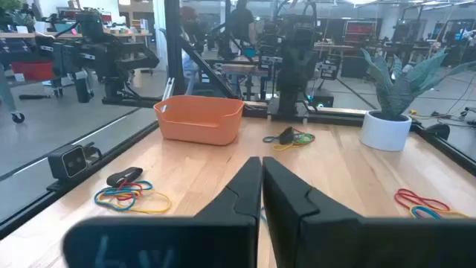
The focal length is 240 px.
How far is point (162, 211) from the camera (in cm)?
35.3
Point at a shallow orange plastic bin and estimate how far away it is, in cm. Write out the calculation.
Pixel: (187, 125)
Edges: (157, 115), (240, 123)
Apparent span = sqrt((240 - 157)**2 + (123 - 115)**2) = 83 px
Real span ~ 19.3 cm
Distance from the camera = focal length * real span / apparent span = 240 * 19.3 / 83 = 55.8 cm
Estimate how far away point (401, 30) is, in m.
3.796
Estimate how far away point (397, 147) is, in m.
0.562
